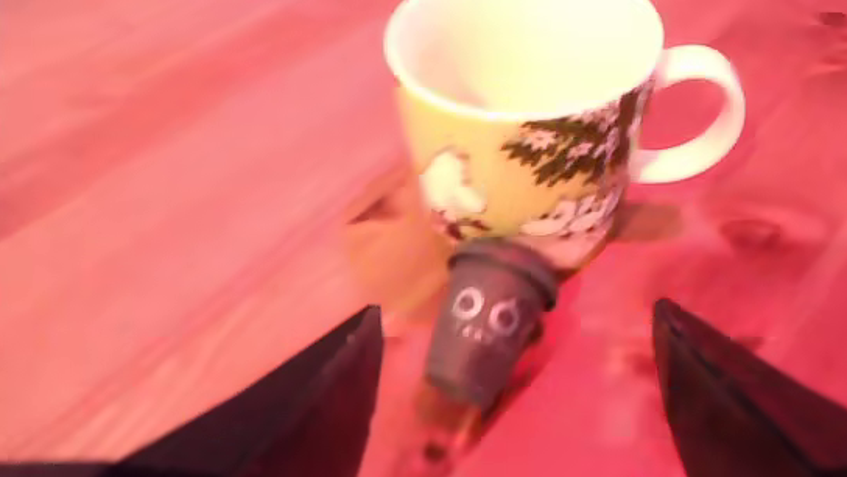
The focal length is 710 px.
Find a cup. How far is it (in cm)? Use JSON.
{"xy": [528, 61], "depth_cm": 25.9}
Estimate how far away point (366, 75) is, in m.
0.337
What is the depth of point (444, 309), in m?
0.214
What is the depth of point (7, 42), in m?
0.375
